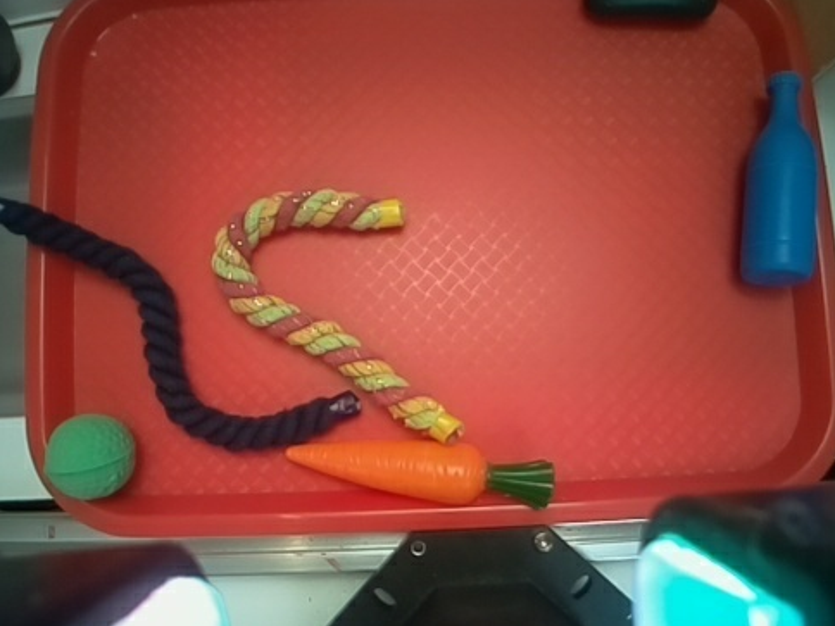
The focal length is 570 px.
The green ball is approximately 4.2 centimetres in width.
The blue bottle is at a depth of 28.1 centimetres.
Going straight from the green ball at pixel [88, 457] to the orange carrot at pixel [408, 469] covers 15.4 centimetres.
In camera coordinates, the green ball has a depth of 26.7 centimetres.
